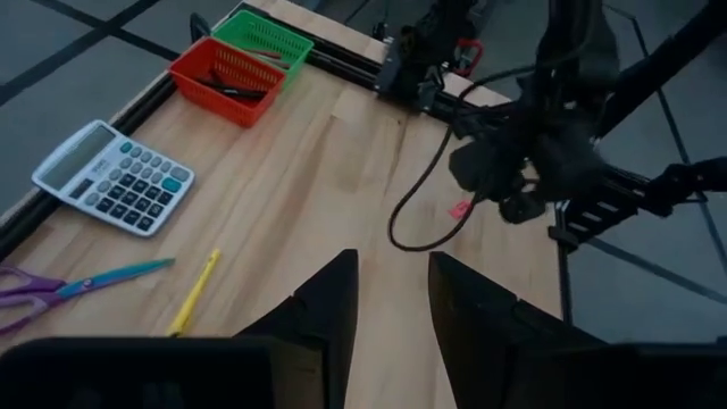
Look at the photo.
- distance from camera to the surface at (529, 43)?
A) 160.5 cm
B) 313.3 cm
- B
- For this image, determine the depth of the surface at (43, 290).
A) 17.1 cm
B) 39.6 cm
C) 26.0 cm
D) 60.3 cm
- B
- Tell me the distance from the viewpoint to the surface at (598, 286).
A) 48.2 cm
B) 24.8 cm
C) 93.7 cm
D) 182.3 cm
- D
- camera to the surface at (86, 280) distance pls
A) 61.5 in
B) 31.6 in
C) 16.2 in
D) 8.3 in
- C
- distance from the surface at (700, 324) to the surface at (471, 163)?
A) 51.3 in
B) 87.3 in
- B
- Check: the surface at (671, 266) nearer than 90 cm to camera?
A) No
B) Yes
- A
